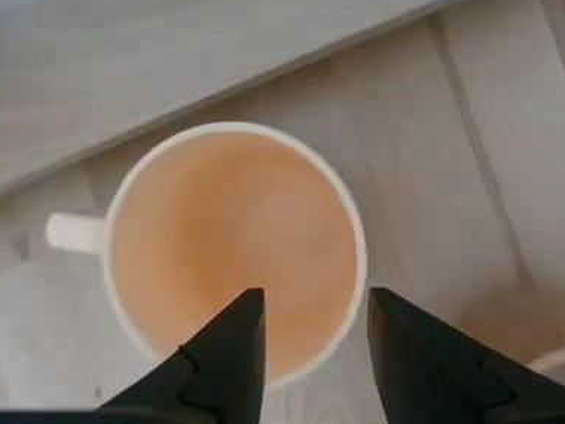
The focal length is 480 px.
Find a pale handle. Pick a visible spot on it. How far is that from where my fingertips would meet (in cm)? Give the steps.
Where the fingertips would meet: at (319, 314), depth ≈ 11.0 cm
Pale handle: at (73, 231), depth ≈ 17.5 cm
Forward = object depth - fingertip depth = 17.5 - 11.0 = 6.5 cm
Right of the fingertips ≈ -8.3 cm
Down from the fingertips ≈ -1.9 cm
Straight-line distance = √(forward² + right² + down²) = √(6.5² + (-8.3)² + (-1.9)²) = 10.7 cm
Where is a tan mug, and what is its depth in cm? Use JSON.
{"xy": [208, 249], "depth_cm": 20.6}
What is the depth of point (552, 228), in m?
0.213
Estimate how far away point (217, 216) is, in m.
0.211
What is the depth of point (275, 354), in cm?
16.1
